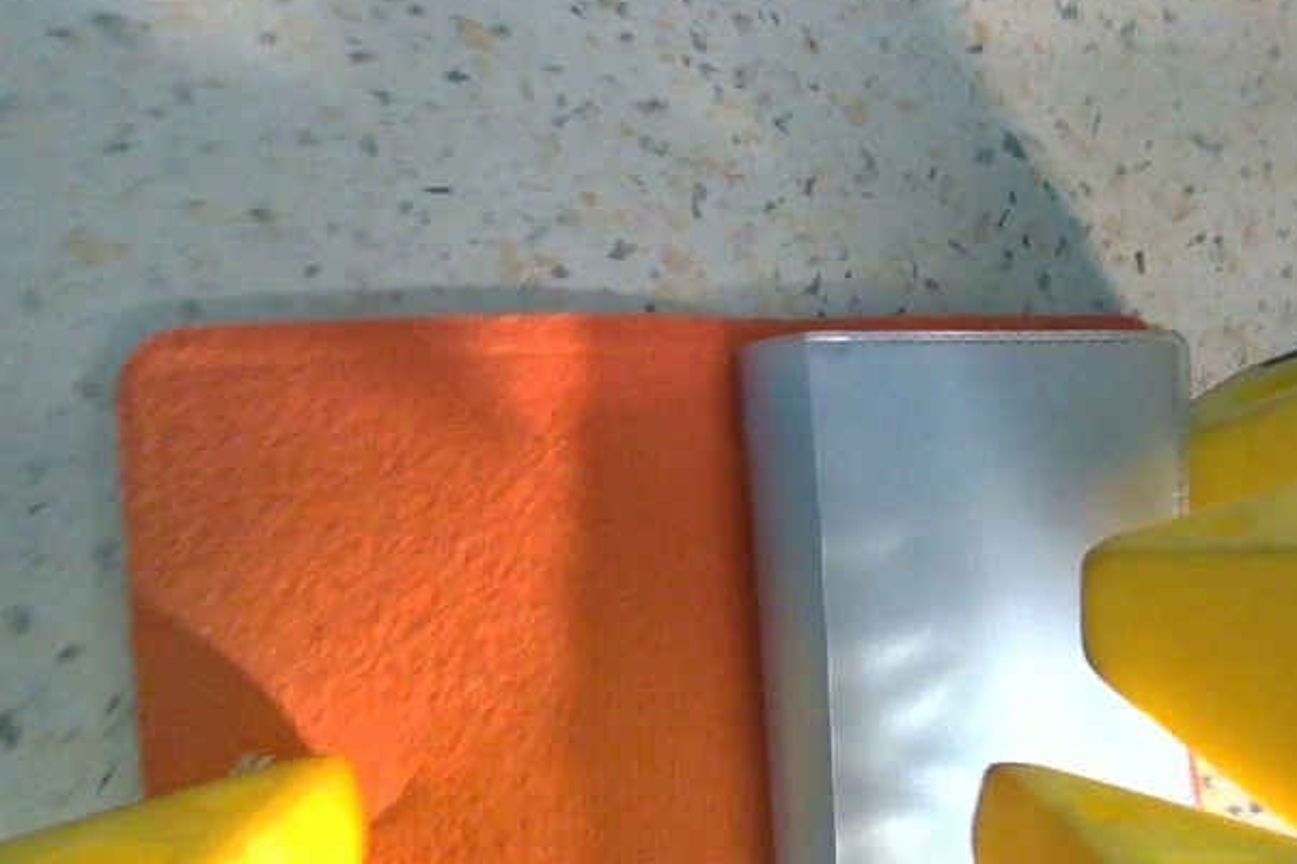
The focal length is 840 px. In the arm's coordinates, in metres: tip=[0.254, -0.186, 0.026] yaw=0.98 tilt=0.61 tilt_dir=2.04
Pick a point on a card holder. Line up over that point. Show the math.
Card holder: at (979, 567)
Where the gripper would land: (627, 773)
Gap right in the picture ≈ 0.046 m
Gap up in the picture ≈ 0.026 m
Picture right, in the arm's axes = (cos(yaw), sin(yaw)) = (cos(0.98), sin(0.98)) = (0.557, 0.830)
Picture up, in the arm's axes = (-sin(yaw), cos(yaw)) = (-0.830, 0.557)
Move = gap right × picture right + gap up × picture up = 0.046 × (0.557, 0.830) + 0.026 × (-0.830, 0.557) = (0.004, 0.053) m
Target = tip + move = (0.254, -0.186) + (0.004, 0.053) = (0.258, -0.133) m
Length of the move = √(0.004² + 0.053²) = 0.053 m
Lined up before the move (within 0.02 m)? 0.053 ≥ 0.02, so no
